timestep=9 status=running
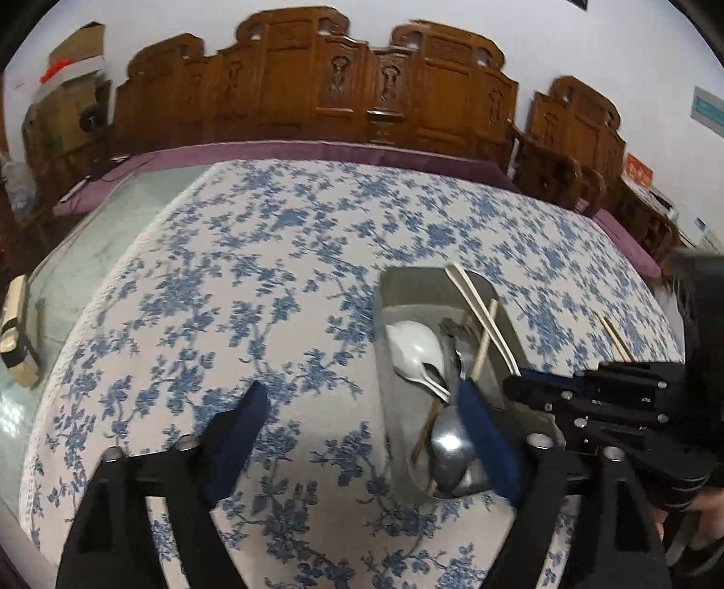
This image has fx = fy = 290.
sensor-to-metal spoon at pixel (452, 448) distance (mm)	189
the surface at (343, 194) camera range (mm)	494
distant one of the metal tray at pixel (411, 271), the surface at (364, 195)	surface at (364, 195)
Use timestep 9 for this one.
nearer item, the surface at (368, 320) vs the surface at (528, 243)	surface at (368, 320)
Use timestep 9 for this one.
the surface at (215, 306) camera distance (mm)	287
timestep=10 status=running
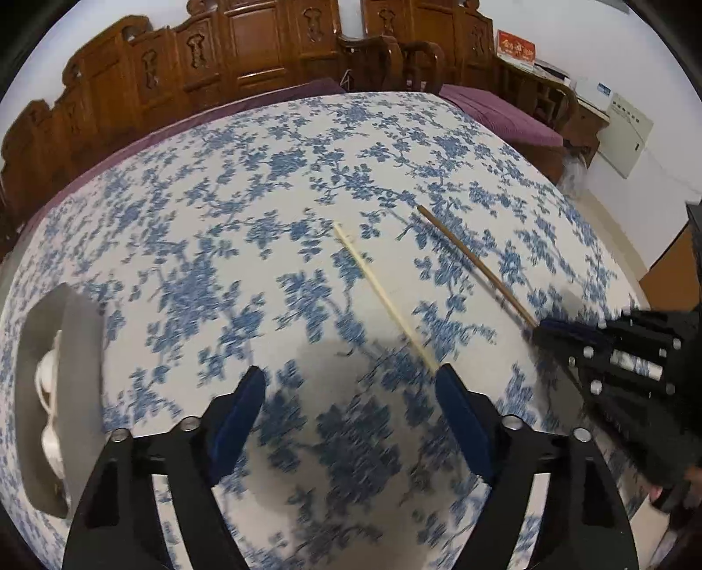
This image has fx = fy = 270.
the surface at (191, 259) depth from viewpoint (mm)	217
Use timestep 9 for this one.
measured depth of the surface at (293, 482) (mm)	178
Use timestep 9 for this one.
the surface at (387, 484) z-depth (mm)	184
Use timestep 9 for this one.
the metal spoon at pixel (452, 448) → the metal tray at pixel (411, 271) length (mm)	169
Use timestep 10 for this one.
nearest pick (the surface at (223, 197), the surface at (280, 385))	surface at (280, 385)
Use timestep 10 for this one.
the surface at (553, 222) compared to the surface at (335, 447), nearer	surface at (335, 447)
